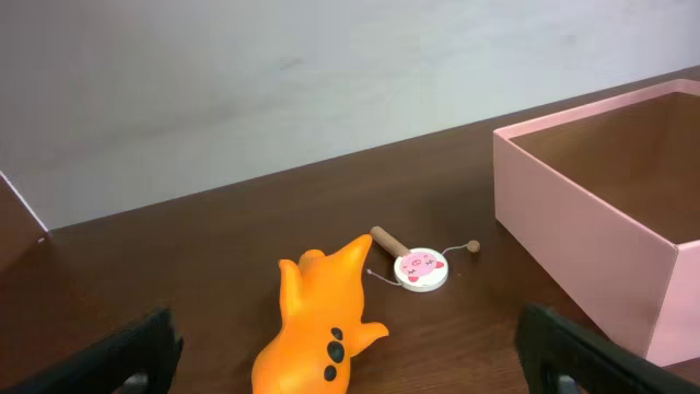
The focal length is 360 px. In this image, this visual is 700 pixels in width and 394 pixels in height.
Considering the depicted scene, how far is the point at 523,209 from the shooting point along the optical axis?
31.6cm

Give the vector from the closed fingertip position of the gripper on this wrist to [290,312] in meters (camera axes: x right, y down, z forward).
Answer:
(-0.042, 0.047, 0.155)

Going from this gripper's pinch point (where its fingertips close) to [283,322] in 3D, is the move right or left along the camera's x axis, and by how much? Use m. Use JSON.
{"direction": "left", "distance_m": 0.047}

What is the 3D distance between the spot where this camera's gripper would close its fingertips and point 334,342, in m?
0.147

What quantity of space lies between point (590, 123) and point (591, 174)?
5.9cm

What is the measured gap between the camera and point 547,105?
1.998ft

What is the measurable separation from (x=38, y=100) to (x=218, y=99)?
0.274m

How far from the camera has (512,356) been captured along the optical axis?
0.247 meters

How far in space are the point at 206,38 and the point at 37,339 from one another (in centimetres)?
43.8

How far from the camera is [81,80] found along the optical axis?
53.9 cm

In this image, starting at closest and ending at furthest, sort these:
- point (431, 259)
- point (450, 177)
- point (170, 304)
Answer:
point (431, 259) < point (170, 304) < point (450, 177)

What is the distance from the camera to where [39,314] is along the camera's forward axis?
43.1 cm

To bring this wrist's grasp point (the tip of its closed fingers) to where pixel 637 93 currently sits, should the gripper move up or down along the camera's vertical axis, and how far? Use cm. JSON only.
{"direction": "up", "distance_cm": 13.2}

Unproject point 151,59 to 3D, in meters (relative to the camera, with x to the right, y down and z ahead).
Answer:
(-0.304, -0.209, 0.533)

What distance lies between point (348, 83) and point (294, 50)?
0.317 ft

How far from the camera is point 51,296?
18.09 inches

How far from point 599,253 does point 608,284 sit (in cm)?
2.0

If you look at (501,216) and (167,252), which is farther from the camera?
(167,252)

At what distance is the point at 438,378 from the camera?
0.810ft

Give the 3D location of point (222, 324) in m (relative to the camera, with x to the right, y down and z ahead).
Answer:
(-0.125, 0.122, 0.342)

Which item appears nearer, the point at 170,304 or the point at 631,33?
the point at 170,304

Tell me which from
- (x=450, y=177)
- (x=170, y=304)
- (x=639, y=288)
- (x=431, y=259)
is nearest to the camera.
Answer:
(x=639, y=288)

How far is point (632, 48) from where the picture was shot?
585 mm

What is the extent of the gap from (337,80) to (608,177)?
0.393 meters

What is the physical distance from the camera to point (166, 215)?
590 mm

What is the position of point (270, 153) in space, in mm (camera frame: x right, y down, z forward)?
(-141, -77, 619)

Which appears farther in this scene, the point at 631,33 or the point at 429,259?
the point at 631,33
